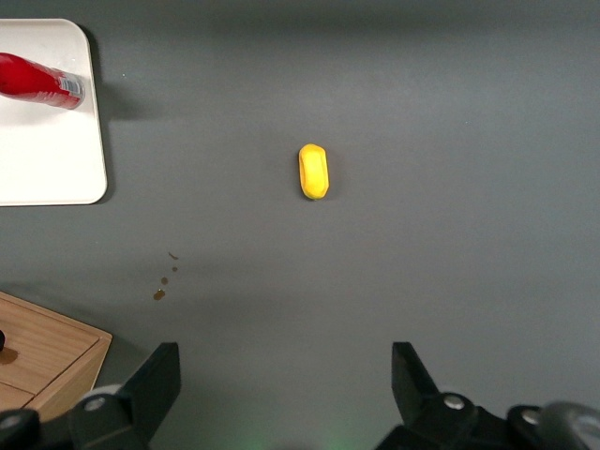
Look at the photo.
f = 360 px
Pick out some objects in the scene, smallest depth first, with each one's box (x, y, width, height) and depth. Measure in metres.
1. red bottle: [0, 52, 84, 57]; 0.421 m
2. wooden box: [0, 292, 112, 129]; 0.503 m
3. yellow object: [299, 143, 30, 57]; 0.529 m
4. white tray: [0, 19, 107, 187]; 0.550 m

